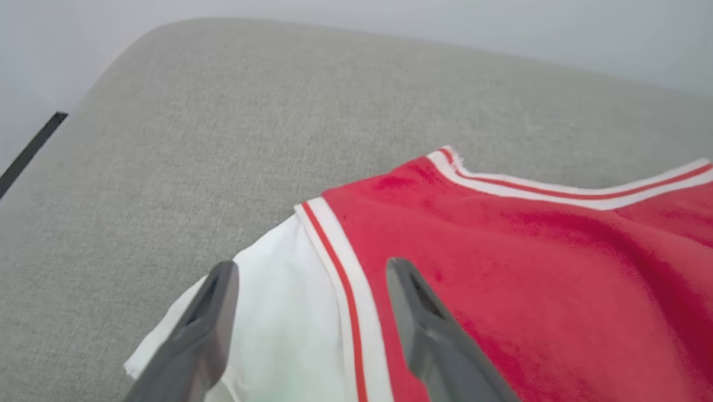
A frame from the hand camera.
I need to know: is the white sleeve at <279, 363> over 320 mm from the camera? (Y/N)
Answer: N
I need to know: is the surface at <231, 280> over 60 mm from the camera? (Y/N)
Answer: Y
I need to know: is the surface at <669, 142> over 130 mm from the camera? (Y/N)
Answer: Y
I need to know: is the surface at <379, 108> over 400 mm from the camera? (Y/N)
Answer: N
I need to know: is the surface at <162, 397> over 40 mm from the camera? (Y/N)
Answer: Y
